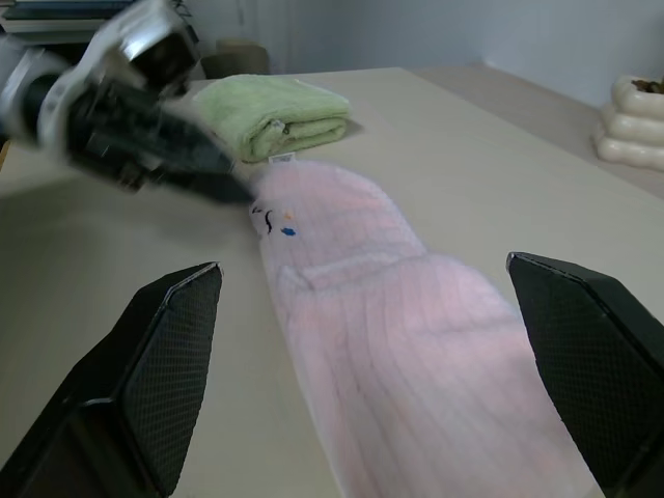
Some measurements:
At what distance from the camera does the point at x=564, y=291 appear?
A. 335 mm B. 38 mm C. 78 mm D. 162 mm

C.

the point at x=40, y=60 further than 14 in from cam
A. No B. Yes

A.

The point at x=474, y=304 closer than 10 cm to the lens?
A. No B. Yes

A.

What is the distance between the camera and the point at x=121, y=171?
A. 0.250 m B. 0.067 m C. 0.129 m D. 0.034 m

A.

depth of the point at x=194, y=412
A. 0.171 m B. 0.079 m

B.

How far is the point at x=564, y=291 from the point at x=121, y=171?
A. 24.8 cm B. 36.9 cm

A.

